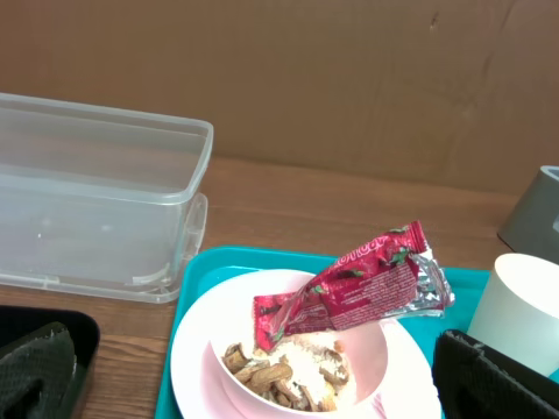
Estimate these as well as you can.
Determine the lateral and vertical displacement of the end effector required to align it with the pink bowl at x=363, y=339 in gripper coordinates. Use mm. right by 76 mm / down by 122 mm
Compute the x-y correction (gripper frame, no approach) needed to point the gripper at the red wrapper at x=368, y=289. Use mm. right by 71 mm / down by 75 mm
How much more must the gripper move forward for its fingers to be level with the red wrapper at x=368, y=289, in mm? 118 mm
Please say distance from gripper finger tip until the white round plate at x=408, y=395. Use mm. 207 mm
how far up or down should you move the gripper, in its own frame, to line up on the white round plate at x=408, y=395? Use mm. down by 149 mm
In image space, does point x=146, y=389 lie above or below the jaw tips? below
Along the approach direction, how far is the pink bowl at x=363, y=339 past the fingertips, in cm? 12.4 cm
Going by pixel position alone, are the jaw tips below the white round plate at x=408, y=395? no
